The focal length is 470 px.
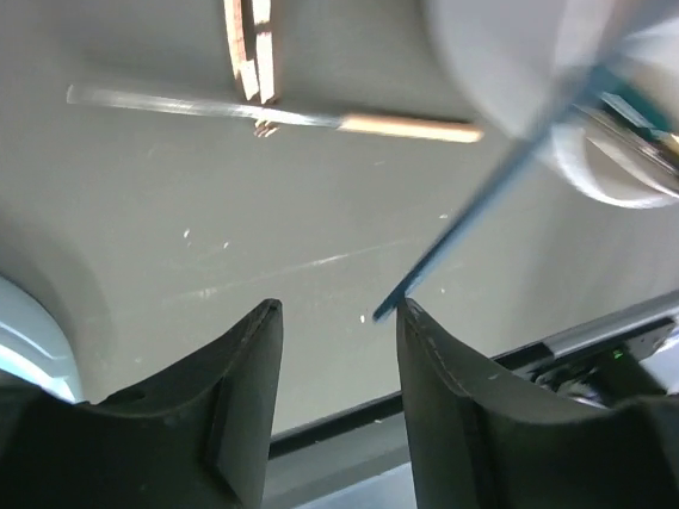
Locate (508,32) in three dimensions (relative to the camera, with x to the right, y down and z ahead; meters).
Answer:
(0.048, -0.063, 0.130)

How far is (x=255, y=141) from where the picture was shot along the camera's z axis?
0.201 metres

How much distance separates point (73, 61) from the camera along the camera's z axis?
15.5 cm

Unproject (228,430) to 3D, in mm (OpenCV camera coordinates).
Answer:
(-20, 31, 83)

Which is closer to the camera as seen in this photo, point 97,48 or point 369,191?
point 97,48

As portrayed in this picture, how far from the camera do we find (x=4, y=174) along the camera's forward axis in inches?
6.72

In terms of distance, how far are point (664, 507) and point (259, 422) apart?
0.093 m

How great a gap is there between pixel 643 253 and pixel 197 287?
1.263 feet

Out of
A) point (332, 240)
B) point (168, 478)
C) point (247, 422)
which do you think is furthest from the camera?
point (332, 240)

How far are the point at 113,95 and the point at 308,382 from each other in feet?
0.800

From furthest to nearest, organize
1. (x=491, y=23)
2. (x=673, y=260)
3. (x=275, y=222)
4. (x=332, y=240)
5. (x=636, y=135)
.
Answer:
(x=673, y=260) → (x=332, y=240) → (x=275, y=222) → (x=636, y=135) → (x=491, y=23)

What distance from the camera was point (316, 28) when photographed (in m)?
0.178

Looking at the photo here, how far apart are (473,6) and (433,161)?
11.0 centimetres

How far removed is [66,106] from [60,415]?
0.521ft

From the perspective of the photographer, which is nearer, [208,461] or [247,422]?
[208,461]

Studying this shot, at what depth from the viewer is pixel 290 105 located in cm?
19.6

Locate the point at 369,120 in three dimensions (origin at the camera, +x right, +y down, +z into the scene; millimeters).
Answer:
(14, -62, 215)

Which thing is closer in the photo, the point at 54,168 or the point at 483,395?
the point at 483,395

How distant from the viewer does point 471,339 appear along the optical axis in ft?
1.310

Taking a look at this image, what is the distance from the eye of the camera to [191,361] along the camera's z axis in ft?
0.308

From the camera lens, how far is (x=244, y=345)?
10.3 centimetres

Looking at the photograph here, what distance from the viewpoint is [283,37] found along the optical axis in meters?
0.176

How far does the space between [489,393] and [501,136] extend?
209mm
